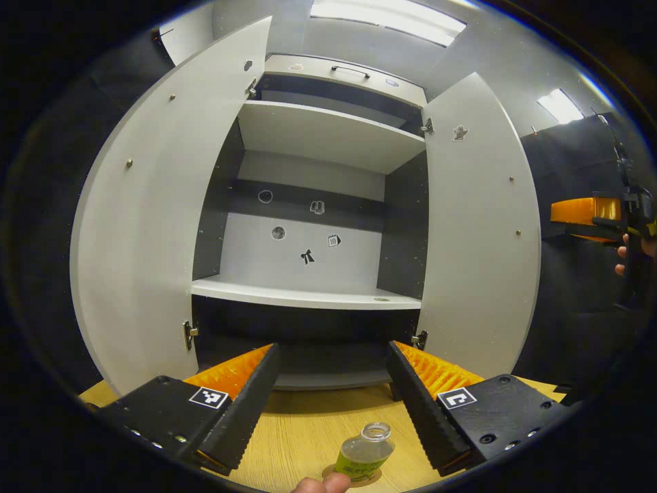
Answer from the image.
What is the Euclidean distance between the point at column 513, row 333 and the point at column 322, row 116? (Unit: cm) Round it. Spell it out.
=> fifty-eight centimetres
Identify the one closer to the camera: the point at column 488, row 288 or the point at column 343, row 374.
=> the point at column 488, row 288
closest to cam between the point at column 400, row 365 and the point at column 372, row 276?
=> the point at column 400, row 365
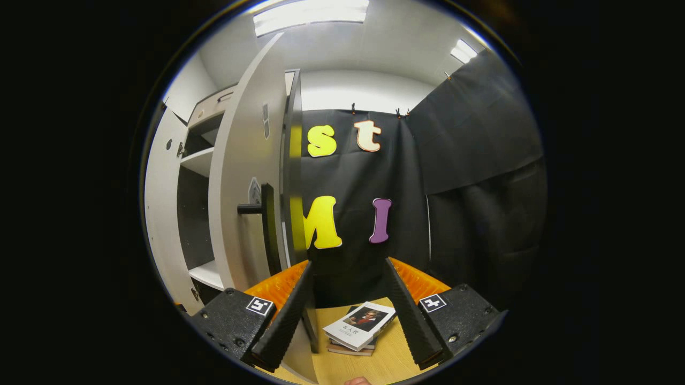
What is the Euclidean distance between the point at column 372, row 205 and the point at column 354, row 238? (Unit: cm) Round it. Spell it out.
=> twenty-one centimetres
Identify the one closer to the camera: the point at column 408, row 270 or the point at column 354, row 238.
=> the point at column 408, row 270
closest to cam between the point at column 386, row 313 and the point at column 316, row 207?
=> the point at column 386, row 313
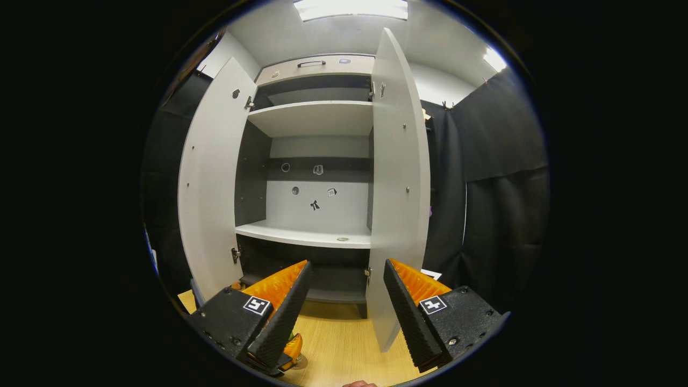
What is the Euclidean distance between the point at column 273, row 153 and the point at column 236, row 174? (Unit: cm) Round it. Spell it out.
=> thirty-one centimetres
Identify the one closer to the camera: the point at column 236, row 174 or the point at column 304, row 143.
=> the point at column 236, row 174
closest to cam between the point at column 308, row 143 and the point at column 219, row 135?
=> the point at column 219, row 135
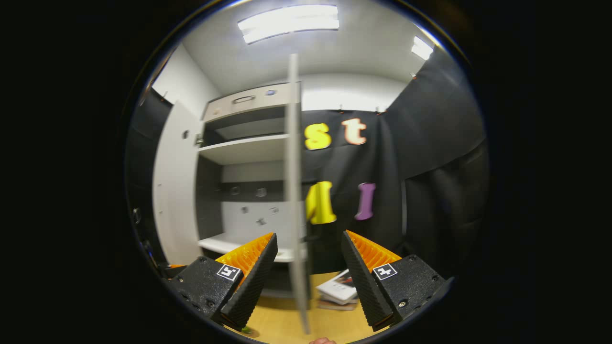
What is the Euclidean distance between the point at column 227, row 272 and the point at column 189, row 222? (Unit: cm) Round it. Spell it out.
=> sixty-two centimetres
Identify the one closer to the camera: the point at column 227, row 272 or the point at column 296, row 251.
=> the point at column 227, row 272
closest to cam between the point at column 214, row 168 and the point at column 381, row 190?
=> the point at column 214, row 168
